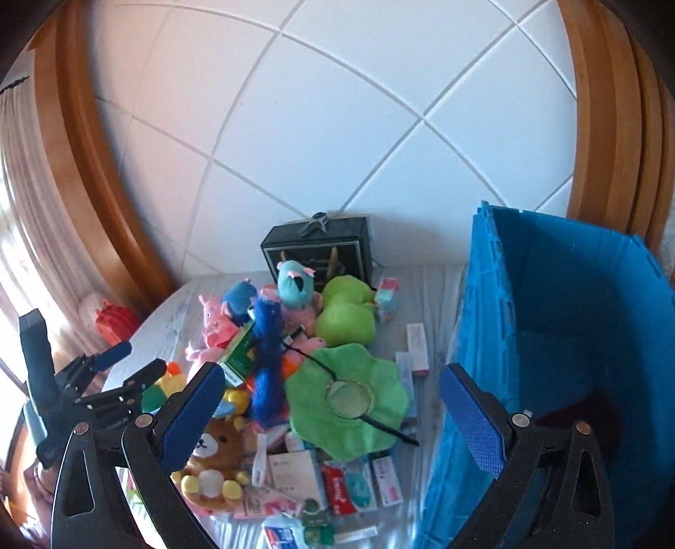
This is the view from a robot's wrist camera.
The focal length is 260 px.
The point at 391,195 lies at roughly 68.3 cm from the camera.
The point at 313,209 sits 74.8 cm from the camera.
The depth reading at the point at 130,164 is 68.3 cm.
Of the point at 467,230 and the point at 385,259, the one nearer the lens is the point at 467,230.
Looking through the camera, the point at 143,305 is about 97.4 cm away.
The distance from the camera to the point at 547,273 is 40.9 cm.
